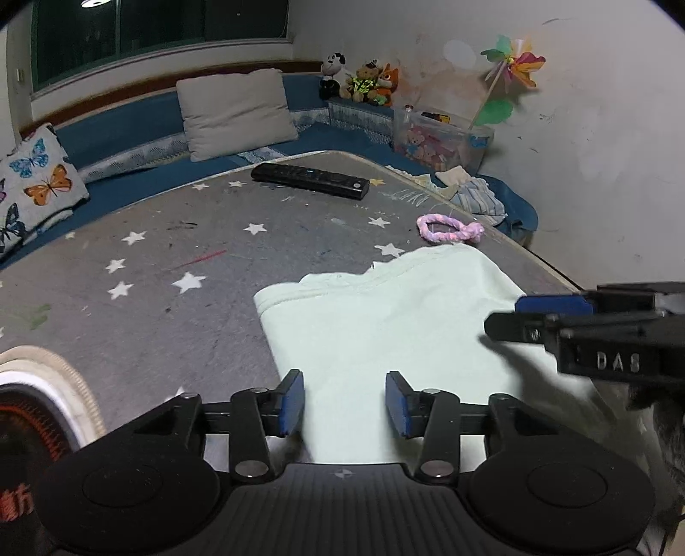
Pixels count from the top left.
Out of the spot at pixel (347,419) and the spot at pixel (557,229), which one is the farther away? Answer: The spot at pixel (557,229).
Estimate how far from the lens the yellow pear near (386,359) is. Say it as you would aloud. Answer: No yellow pear visible.
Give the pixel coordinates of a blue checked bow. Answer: Not found.
Can you tell how far the spot at pixel (413,63) is from the camera? Say it as you would aloud. Answer: Fifty-three inches.
Along the viewing direction, how far away is the grey star-patterned table near (171,256)? Say it as you would aloud. Answer: Eleven inches.
